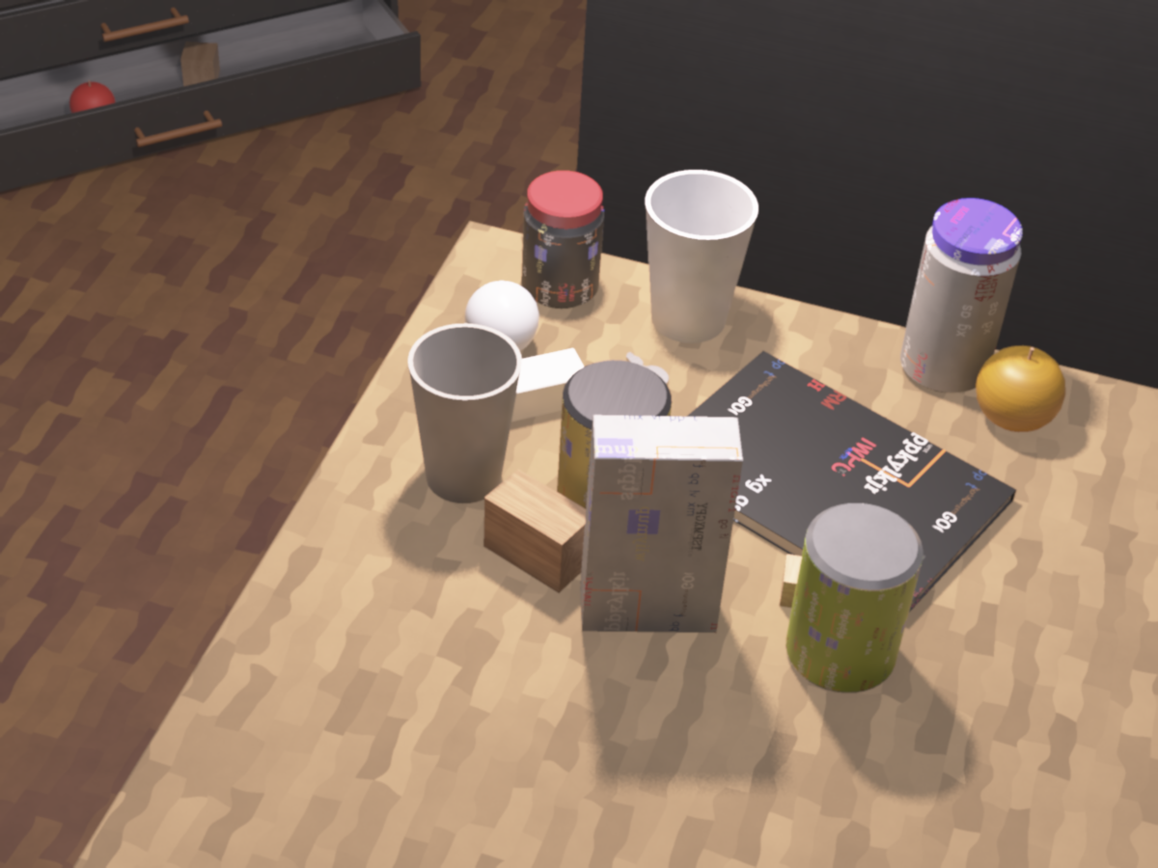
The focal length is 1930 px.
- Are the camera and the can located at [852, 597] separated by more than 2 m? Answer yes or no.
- No.
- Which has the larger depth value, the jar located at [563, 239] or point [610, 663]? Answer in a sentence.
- Of the jar located at [563, 239] and point [610, 663], the more remote from the camera is the jar located at [563, 239].
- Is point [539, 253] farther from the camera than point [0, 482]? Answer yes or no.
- No.
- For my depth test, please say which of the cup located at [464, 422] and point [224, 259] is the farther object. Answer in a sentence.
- In terms of distance to the camera, between the cup located at [464, 422] and point [224, 259] the larger belongs to point [224, 259].
